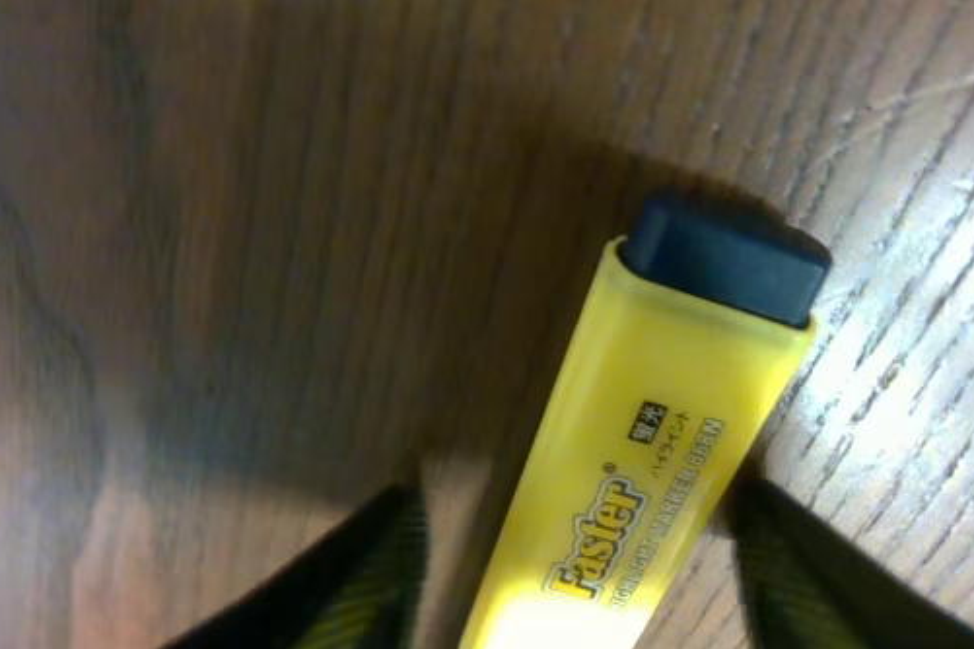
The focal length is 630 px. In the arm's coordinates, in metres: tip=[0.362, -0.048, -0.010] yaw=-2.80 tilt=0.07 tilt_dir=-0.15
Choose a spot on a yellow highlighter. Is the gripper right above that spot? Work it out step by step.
Yellow highlighter: at (695, 327)
Spot straight below the gripper: (574, 530)
Error right in the picture ≈ 0.013 m
Error up in the picture ≈ 0.040 m
Picture right, in the arm's axes = (cos(yaw), sin(yaw)) = (cos(-2.80), sin(-2.80)) = (-0.942, -0.335)
Picture up, in the arm's axes = (-sin(yaw), cos(yaw)) = (0.335, -0.942)
Move = error right × picture right + error up × picture up = 0.013 × (-0.942, -0.335) + 0.040 × (0.335, -0.942) = (0.001, -0.042) m
Target = tip + move = (0.362, -0.048) + (0.001, -0.042) = (0.363, -0.090) m
Length of the move = √(0.001² + (-0.042)²) = 0.042 m
Lined up (within 0.02 m)? 0.042 ≥ 0.02, so no
